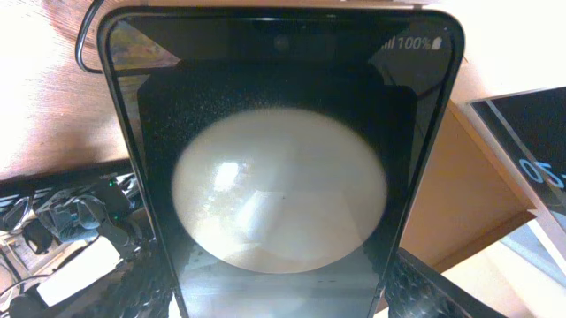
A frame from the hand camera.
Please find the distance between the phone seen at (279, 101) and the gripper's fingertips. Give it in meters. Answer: 0.056 meters.
